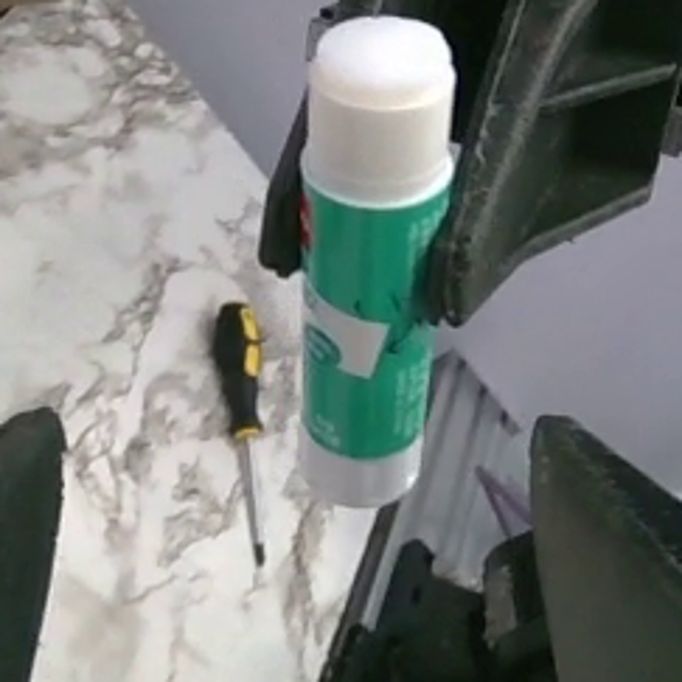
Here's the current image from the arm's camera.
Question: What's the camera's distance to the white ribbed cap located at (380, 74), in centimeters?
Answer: 12.7 cm

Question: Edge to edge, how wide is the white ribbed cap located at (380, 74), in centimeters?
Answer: 1.7 cm

